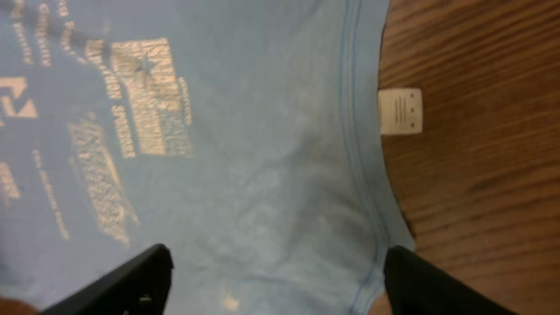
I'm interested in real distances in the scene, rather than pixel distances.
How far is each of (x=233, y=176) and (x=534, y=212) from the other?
19.0 cm

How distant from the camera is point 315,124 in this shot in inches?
7.32

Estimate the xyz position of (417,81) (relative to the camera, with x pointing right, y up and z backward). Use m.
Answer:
(0.080, 0.042, -0.160)

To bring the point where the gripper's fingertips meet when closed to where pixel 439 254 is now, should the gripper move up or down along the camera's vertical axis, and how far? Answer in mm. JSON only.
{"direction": "down", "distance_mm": 30}

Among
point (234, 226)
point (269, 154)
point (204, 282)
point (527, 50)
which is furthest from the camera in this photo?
point (204, 282)

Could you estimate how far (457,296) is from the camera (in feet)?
0.197

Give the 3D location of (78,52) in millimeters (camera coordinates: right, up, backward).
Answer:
(-162, 84, -229)

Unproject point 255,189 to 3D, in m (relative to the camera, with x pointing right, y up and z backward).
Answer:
(-0.016, -0.025, -0.214)

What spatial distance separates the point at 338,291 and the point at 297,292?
1.34 inches

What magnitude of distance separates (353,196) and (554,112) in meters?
0.114

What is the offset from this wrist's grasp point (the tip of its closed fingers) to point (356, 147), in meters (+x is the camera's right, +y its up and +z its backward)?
(0.051, 0.041, -0.087)

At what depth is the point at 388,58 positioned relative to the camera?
161 millimetres

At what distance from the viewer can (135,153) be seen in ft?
0.790

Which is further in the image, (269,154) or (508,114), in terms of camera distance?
(269,154)

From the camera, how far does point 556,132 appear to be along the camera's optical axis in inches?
5.79

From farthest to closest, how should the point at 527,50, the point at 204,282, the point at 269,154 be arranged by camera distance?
the point at 204,282
the point at 269,154
the point at 527,50

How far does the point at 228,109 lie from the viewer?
20.2 centimetres

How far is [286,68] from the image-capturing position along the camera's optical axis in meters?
0.181

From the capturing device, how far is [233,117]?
0.203 metres

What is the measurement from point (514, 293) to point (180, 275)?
259 mm

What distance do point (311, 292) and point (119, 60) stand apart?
0.777ft

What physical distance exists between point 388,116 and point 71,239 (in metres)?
0.338

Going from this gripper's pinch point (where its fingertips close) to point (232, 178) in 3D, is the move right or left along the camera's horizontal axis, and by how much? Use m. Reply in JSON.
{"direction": "left", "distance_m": 0.034}

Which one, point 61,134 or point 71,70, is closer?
point 71,70

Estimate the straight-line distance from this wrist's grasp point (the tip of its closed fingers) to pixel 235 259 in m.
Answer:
0.159

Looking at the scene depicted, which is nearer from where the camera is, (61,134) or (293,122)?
(293,122)

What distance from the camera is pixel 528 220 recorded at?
163 mm
